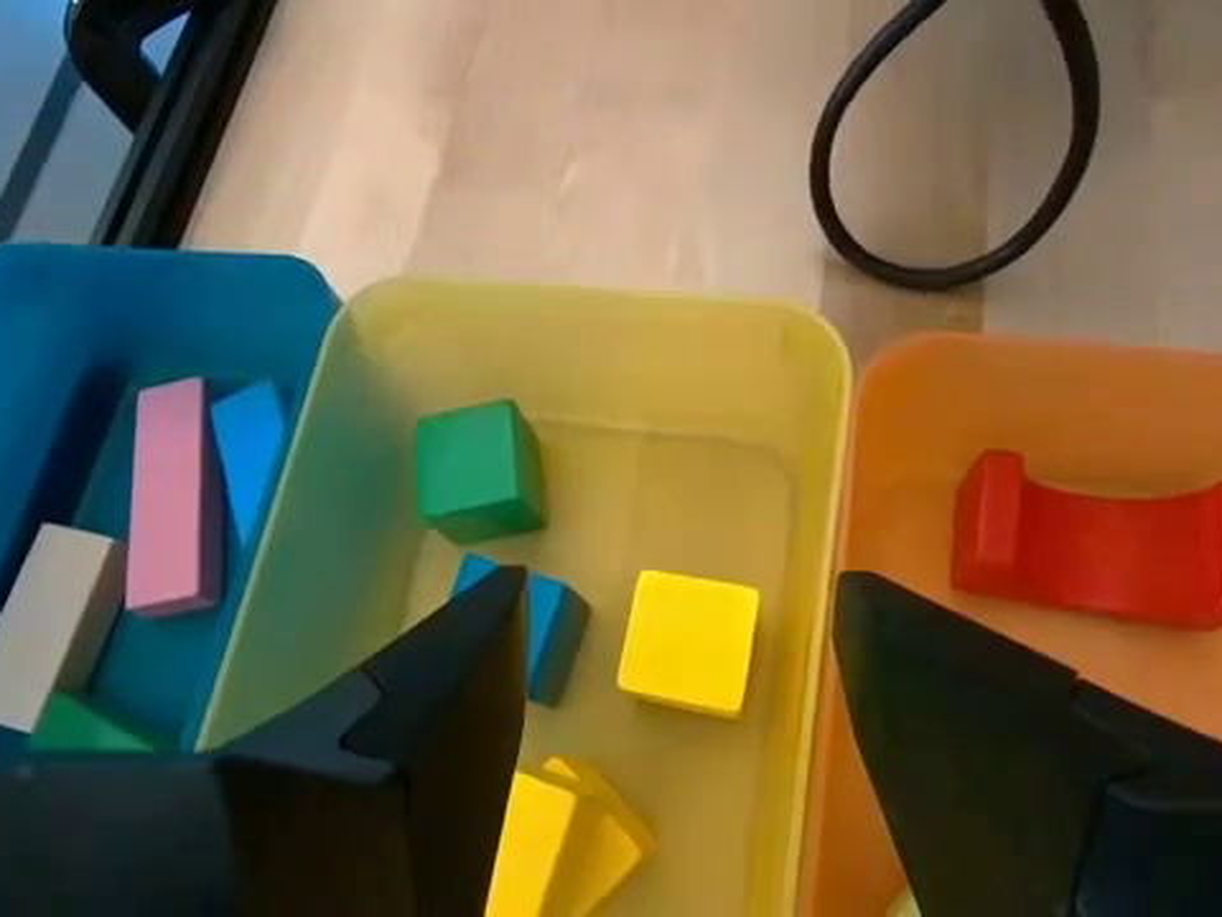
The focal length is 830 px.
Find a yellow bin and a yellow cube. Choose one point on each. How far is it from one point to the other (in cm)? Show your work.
Yellow bin: at (678, 390), depth ≈ 22.8 cm
Yellow cube: at (691, 632), depth ≈ 19.5 cm
Offset across the image ≈ 6.0 cm
Depth offset = 22.8 − 19.5 = 3.3 cm
Total distance = √(offset across the image² + depth offset²) = √(6.0² + 3.3²) = 6.8 cm
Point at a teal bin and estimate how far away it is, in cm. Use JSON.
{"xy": [67, 327], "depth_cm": 26.6}
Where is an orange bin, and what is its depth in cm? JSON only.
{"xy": [1131, 421], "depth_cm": 18.4}
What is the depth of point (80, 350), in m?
0.274
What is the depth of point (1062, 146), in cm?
26.1
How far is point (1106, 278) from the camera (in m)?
0.242
